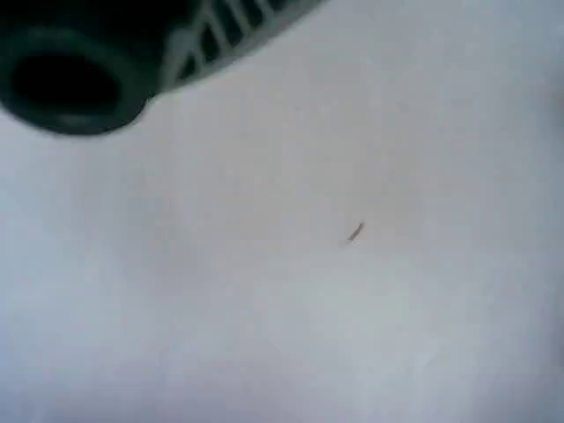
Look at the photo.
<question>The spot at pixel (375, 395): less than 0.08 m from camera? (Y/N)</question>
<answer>N.</answer>
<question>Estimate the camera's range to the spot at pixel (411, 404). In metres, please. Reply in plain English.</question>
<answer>Roughly 0.198 m from the viewpoint.</answer>
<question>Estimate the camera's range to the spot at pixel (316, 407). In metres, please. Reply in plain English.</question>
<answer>Roughly 0.206 m.</answer>
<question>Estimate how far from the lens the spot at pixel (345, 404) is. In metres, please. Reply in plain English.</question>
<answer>About 0.204 m.</answer>
